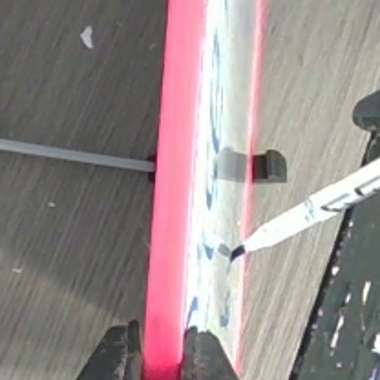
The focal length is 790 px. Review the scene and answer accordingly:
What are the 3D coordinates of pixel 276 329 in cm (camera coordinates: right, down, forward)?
(4.8, 7.8, 43.8)

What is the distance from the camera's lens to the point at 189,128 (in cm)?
12.6

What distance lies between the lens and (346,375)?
1.531ft

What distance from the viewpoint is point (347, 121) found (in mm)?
485

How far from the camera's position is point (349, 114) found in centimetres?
48.5

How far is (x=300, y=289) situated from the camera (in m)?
0.451

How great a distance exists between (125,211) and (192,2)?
0.262 meters

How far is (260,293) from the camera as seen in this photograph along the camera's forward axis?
17.02 inches

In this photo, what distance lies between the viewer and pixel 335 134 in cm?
47.7

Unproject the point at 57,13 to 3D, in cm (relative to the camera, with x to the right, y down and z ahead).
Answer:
(-6.2, -8.2, 37.4)

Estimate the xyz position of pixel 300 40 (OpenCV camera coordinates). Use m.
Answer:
(0.063, -0.085, 0.466)

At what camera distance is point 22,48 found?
361 mm

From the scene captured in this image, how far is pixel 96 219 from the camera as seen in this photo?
0.376 meters
